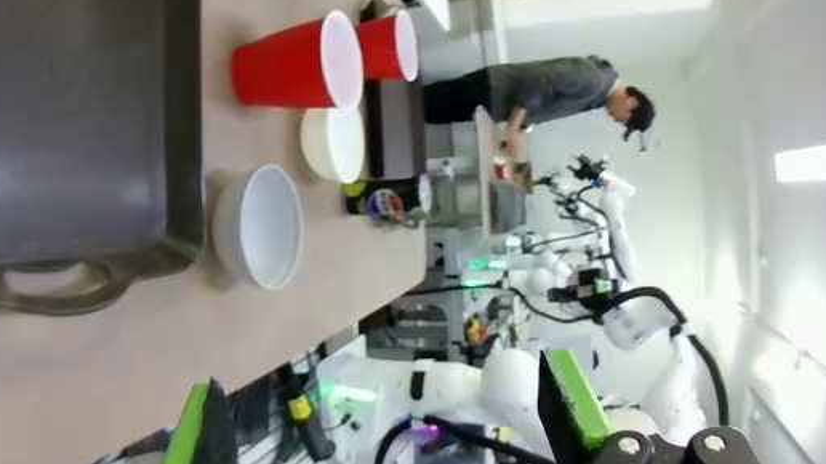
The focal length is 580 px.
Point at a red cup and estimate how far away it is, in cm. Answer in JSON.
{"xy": [304, 66], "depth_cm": 51.0}
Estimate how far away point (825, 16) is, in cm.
206.2
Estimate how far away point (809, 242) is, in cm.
238.6
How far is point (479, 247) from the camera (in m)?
2.778
